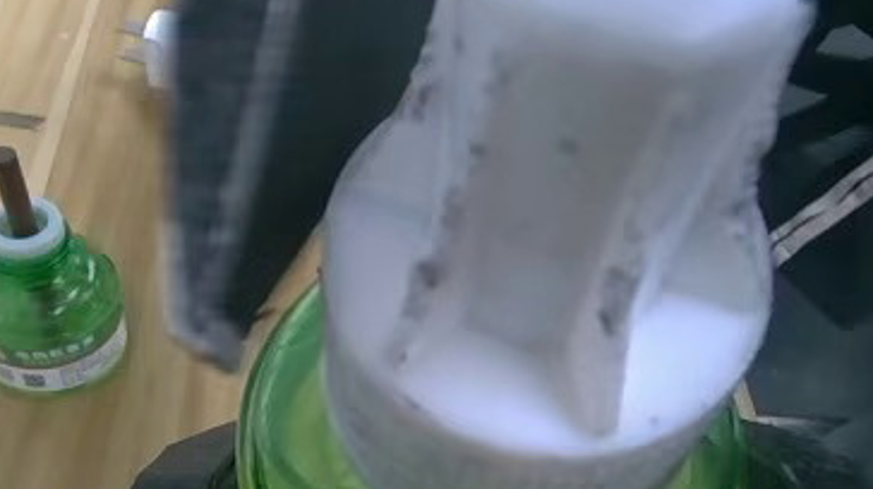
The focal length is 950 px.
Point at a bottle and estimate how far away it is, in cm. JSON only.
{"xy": [44, 291], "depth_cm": 27.0}
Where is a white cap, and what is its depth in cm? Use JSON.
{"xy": [550, 267], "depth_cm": 5.2}
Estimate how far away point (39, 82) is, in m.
0.39
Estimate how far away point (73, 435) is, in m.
0.29
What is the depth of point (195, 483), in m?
0.07
